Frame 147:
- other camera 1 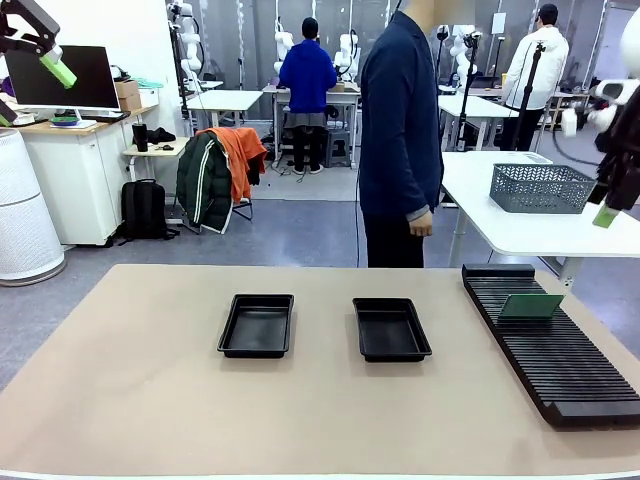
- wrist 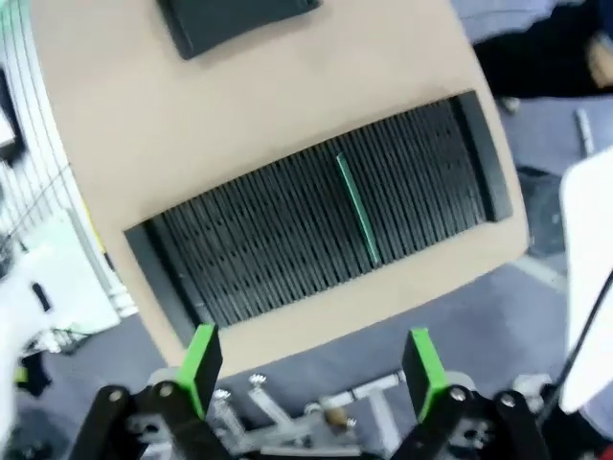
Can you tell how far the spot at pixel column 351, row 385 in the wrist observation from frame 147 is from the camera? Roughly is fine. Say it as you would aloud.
one thousand five hundred twenty-five millimetres
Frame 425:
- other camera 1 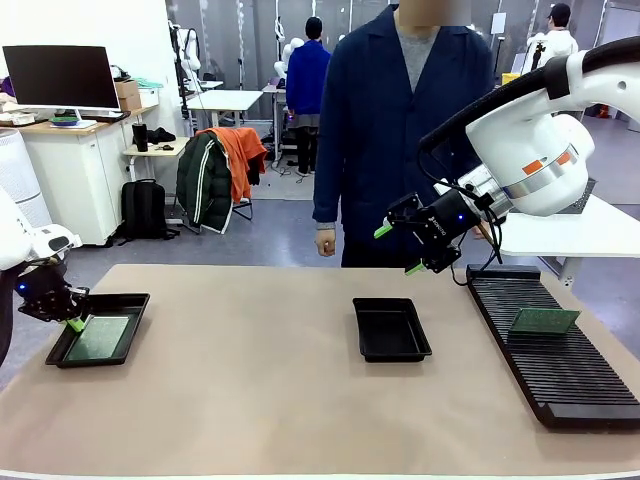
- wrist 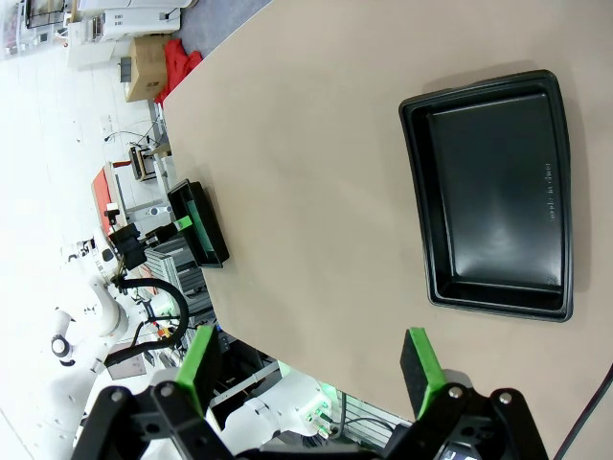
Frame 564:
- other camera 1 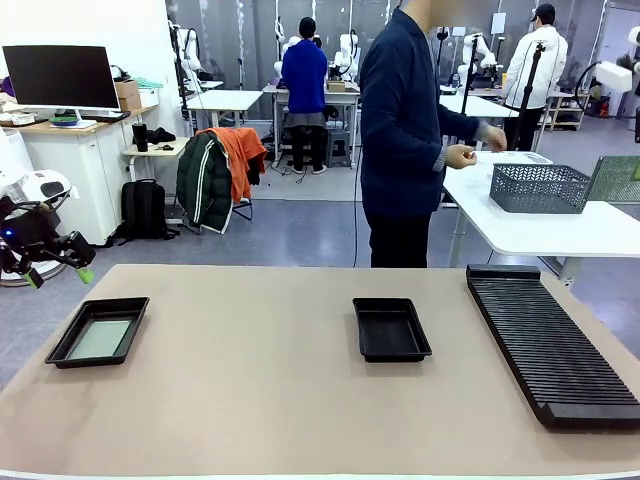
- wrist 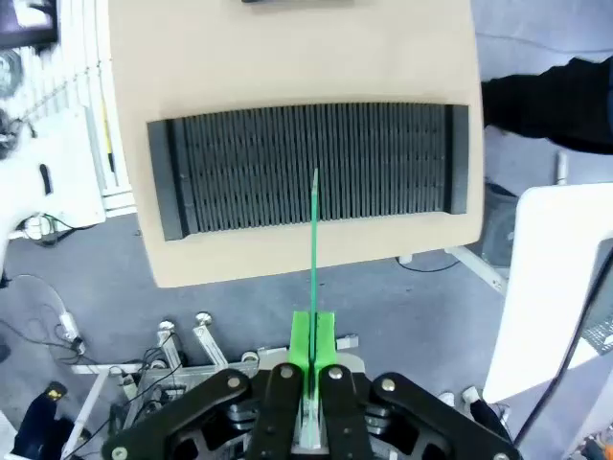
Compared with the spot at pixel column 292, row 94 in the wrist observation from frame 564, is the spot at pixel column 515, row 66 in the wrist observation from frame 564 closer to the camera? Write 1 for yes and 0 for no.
0
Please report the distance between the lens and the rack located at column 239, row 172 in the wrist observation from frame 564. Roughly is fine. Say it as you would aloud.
four hundred eighty-seven millimetres
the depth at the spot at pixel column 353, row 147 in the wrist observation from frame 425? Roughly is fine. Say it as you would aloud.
three hundred sixty-four millimetres
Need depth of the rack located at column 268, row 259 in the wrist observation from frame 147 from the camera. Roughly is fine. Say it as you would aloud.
four hundred twenty-seven millimetres
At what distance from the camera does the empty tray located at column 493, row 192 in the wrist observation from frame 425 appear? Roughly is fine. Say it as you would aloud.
two hundred sixty-one millimetres
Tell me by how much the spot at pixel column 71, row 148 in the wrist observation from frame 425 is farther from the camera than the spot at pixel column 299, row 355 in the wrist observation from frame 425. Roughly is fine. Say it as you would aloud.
one thousand nine hundred sixty-five millimetres
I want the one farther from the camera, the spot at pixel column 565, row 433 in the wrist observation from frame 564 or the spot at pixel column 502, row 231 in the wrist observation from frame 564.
the spot at pixel column 565, row 433 in the wrist observation from frame 564
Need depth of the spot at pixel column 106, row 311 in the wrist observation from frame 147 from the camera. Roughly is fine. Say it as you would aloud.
five hundred seventy-eight millimetres
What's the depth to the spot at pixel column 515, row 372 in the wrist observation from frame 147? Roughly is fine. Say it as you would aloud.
one thousand six hundred eight millimetres
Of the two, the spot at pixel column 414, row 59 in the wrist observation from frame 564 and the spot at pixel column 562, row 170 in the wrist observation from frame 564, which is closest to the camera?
the spot at pixel column 414, row 59 in the wrist observation from frame 564
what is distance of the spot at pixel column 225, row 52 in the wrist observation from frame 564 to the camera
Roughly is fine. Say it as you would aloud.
four hundred forty-six millimetres
